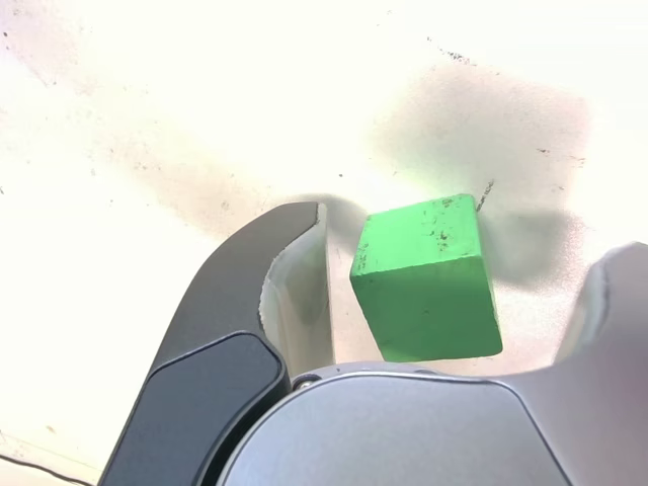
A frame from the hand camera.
Straight-line distance, point x=144, y=419 to point x=29, y=133?
A. 25.1 cm
B. 37.1 cm
C. 54.8 cm
D. 17.0 cm
D. 17.0 cm
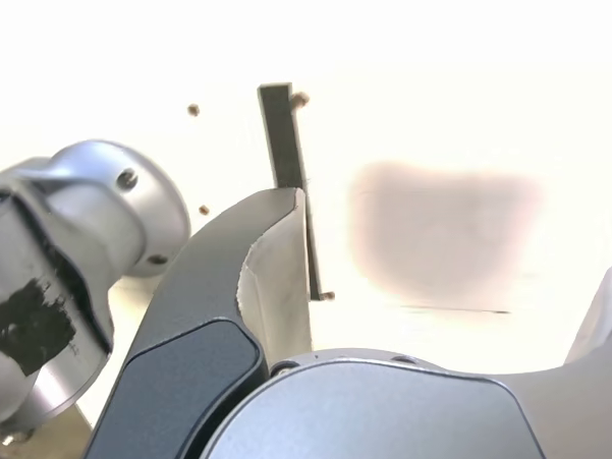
Straight-line distance, point x=402, y=7 to point x=163, y=229?
A. 26.6 cm
B. 18.9 cm
B. 18.9 cm
